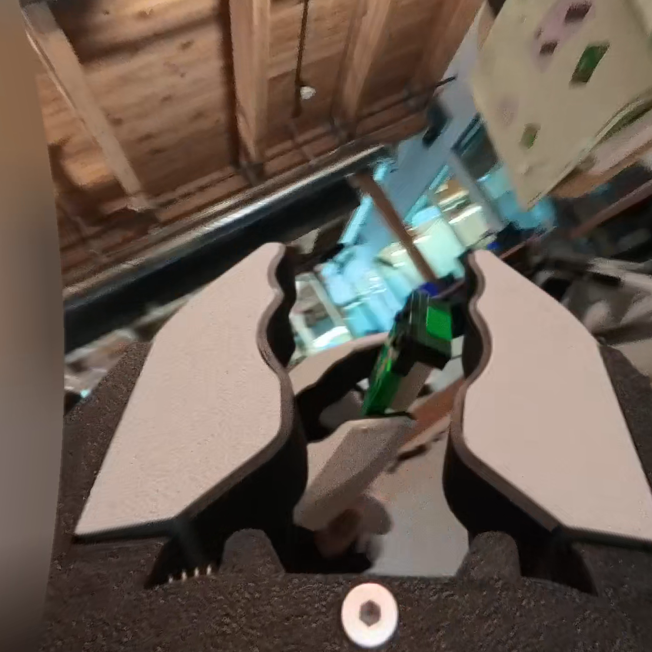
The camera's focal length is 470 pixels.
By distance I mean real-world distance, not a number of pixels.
Work out how far the spot at pixel (375, 463) is from the spot at pixel (471, 343). Approximately 87mm.
Is the spot at pixel (390, 37) at a shallower depth than the spot at pixel (592, 631)? no
Work out which of the spot at pixel (375, 463) and the spot at pixel (471, 343) is closer to the camera. the spot at pixel (471, 343)
Answer this for the image: the spot at pixel (178, 6) closer to the camera than the spot at pixel (103, 620)? no
Checking: how far is the spot at pixel (452, 381) from my camera right now? About 661mm.
